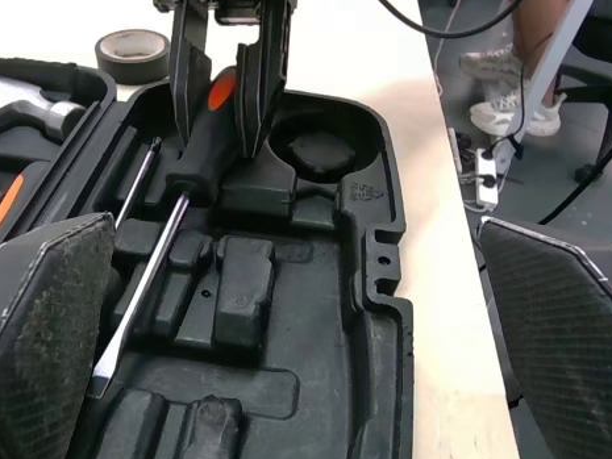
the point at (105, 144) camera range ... 0.242 meters
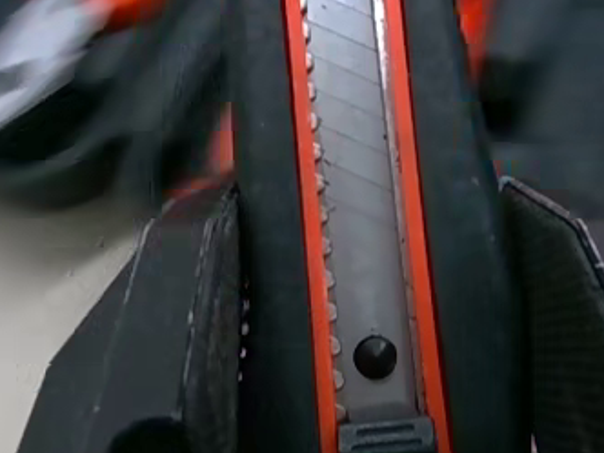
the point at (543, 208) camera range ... 0.076 meters
